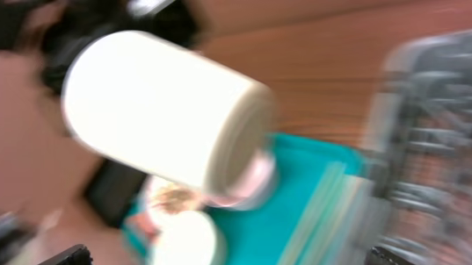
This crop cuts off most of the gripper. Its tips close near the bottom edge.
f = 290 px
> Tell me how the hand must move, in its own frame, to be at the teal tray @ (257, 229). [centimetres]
right by 4.3, down by 19.4, forward by 25.9
